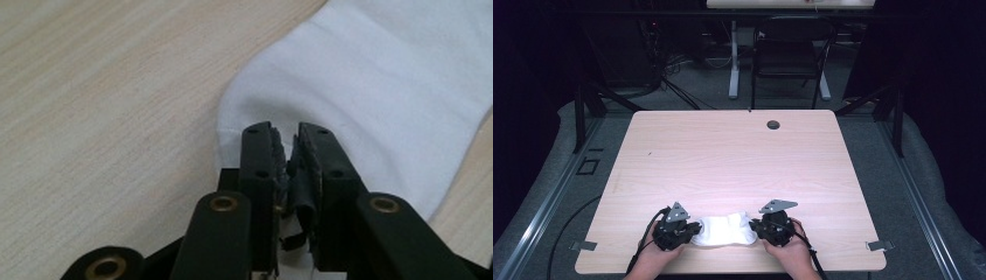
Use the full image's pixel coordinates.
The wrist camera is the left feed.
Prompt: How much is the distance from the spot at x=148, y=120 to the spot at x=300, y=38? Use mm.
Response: 66 millimetres.

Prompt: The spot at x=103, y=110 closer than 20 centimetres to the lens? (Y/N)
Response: Y.

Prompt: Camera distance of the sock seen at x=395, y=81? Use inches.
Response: 5.0 inches.

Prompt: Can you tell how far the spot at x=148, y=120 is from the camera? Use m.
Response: 0.132 metres.

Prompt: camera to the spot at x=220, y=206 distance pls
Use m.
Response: 0.070 metres.

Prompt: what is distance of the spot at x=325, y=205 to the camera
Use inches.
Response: 2.9 inches.

